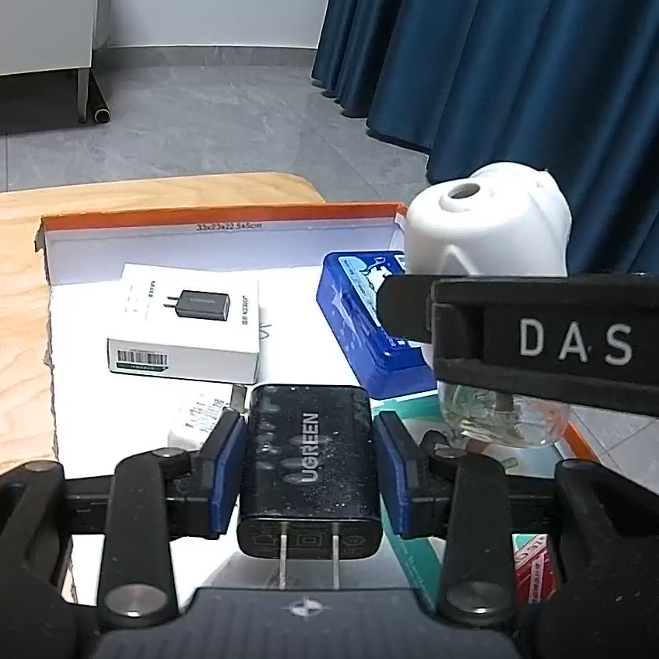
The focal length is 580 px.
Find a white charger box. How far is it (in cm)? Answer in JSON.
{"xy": [180, 322], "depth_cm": 28.0}
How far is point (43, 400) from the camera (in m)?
0.260
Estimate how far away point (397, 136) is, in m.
1.484
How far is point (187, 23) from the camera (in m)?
1.583
